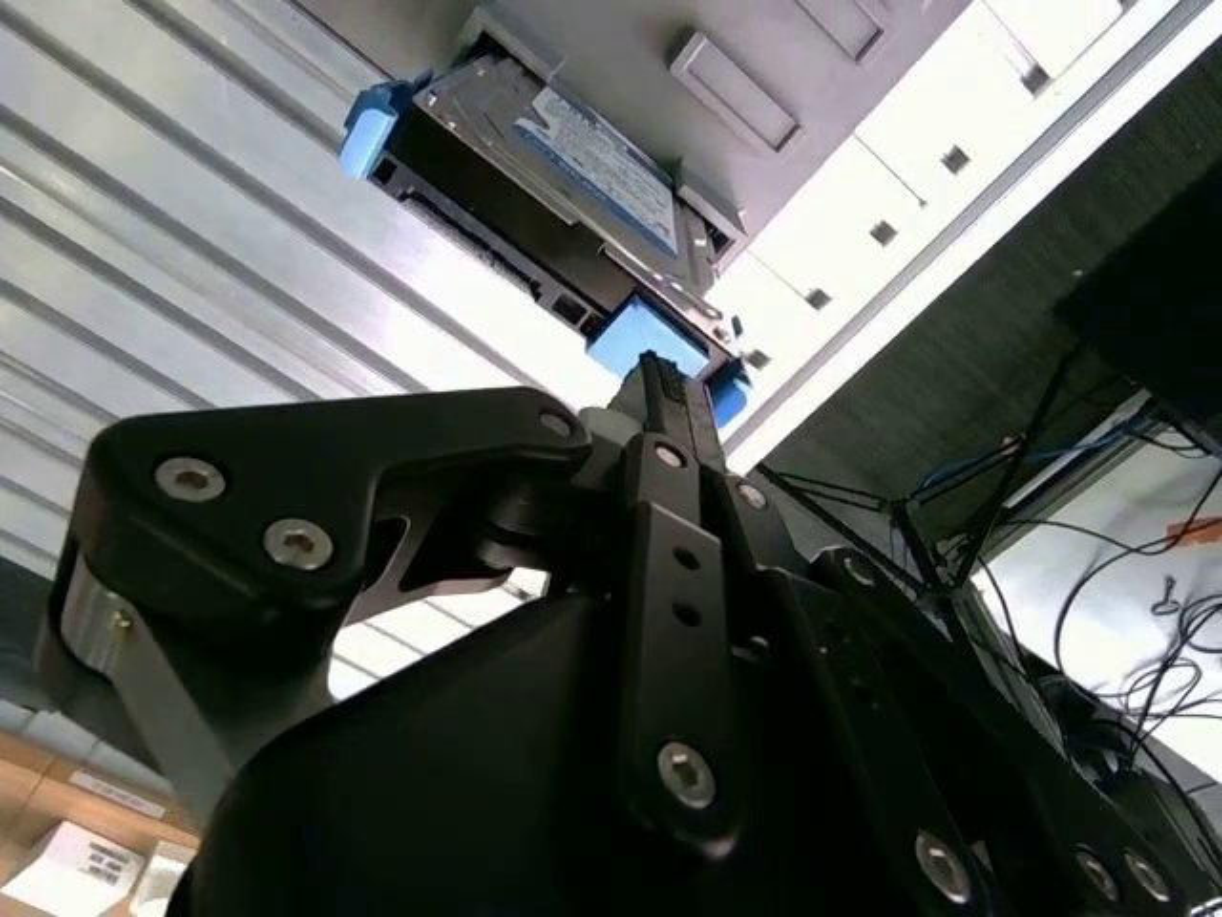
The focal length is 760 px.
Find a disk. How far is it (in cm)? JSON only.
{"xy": [573, 163], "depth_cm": 21.3}
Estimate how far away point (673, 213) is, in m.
0.257
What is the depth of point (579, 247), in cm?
18.2
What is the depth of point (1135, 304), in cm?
106.8
